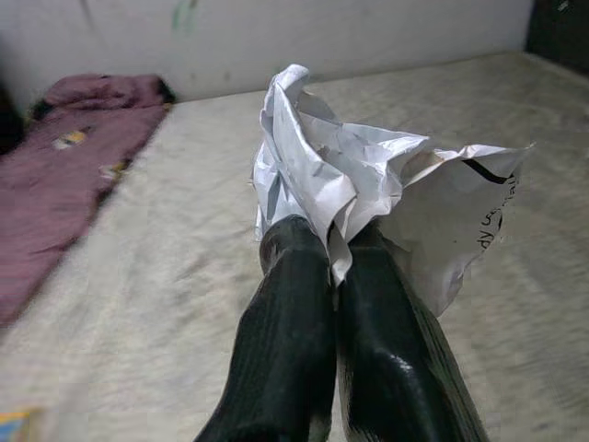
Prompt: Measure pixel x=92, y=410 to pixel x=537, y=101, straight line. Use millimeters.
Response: About 1140 mm.

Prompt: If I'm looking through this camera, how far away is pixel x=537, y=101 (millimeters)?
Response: About 960 mm.

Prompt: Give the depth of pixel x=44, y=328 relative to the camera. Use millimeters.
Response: About 596 mm.

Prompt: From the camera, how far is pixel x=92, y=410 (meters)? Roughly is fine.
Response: About 0.47 m.

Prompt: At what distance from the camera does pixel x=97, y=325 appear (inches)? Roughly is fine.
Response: About 23 in.

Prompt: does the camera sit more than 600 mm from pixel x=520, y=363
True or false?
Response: False.

